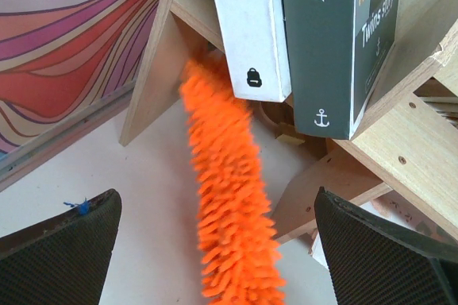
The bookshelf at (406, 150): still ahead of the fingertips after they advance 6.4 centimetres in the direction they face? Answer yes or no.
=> yes
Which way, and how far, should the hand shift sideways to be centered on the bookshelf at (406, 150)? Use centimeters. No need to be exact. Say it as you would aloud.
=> right by eighteen centimetres
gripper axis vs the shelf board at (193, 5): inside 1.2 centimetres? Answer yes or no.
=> no
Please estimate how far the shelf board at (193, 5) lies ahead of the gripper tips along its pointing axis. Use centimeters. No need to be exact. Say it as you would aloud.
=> eighteen centimetres
